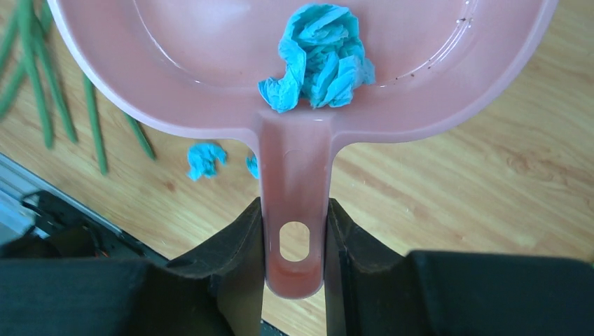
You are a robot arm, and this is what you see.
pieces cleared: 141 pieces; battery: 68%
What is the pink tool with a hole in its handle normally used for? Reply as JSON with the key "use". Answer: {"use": "collecting swept-up dirt and debris"}
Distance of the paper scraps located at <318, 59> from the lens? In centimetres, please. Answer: 10.7 cm
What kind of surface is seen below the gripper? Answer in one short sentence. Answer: It is a light brown surface with a wood grain look.
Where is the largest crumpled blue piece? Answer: in the pink dustpan
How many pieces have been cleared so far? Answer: 141 pieces
